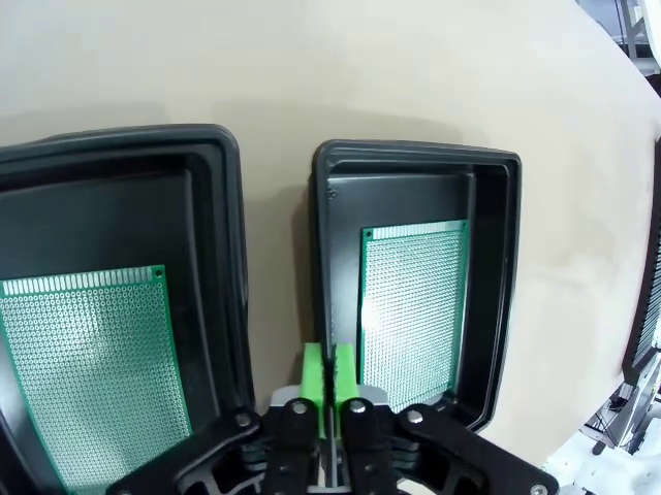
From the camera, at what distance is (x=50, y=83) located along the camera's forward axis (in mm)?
106

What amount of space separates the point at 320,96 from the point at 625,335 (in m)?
0.665

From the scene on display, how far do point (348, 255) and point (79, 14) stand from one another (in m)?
0.163

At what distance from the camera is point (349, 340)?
7.12 inches

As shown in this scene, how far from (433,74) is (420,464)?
196 millimetres

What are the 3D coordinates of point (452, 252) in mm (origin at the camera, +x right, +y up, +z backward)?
(68, 0, -202)

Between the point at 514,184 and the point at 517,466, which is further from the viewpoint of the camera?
the point at 514,184

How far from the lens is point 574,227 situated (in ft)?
1.017

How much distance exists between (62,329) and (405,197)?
168 mm

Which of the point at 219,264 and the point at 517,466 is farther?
the point at 219,264

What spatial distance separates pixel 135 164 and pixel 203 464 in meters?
0.105

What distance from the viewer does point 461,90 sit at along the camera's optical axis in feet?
0.678

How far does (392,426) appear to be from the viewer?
103 millimetres

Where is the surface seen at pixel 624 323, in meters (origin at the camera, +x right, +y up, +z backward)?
(0.494, -0.119, -0.481)

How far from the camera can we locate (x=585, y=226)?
324 mm

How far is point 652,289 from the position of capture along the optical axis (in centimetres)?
49.0

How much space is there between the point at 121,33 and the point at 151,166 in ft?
0.198

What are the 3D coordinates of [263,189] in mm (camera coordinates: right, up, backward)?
(-29, 28, -161)

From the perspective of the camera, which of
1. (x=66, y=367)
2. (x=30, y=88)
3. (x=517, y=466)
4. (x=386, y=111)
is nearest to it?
(x=517, y=466)

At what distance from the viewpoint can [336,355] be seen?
0.139m

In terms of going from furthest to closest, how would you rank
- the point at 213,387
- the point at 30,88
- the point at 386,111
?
the point at 386,111, the point at 213,387, the point at 30,88

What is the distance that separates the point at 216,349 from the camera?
0.148 m

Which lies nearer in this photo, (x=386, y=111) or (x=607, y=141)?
(x=386, y=111)
